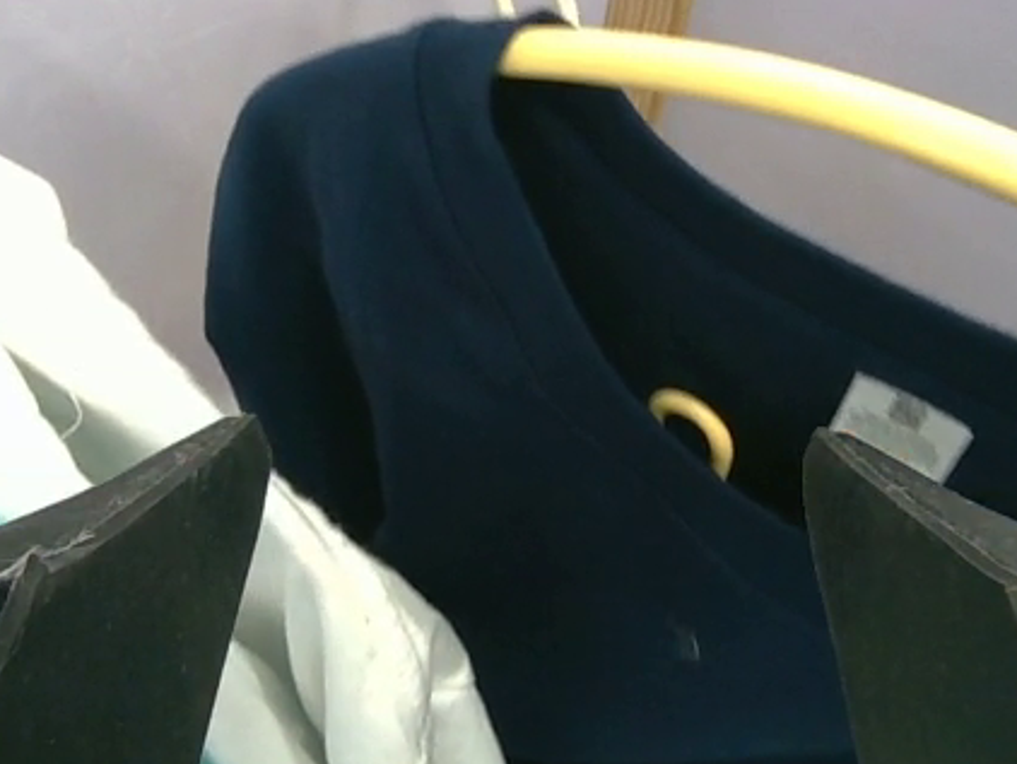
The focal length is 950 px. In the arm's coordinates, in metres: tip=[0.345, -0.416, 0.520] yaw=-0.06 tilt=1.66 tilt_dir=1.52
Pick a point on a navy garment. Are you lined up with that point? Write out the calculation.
Navy garment: at (468, 261)
Spot straight below the gripper: (499, 749)
Error right in the image ≈ -0.014 m
Error up in the image ≈ 0.060 m
Image right, in the arm's axes = (cos(yaw), sin(yaw)) = (cos(-0.06), sin(-0.06)) = (0.998, -0.060)
Image up, in the arm's axes = (-sin(yaw), cos(yaw)) = (0.060, 0.998)
Move = error right × image right + error up × image up = -0.014 × (0.998, -0.060) + 0.060 × (0.060, 0.998) = (-0.010, 0.061) m
Goal = tip + move = (0.345, -0.416) + (-0.010, 0.061) = (0.335, -0.355) m
Length of the move = √((-0.010)² + 0.061²) = 0.062 m
Lined up (within 0.02 m)? 0.062 ≥ 0.02, so no
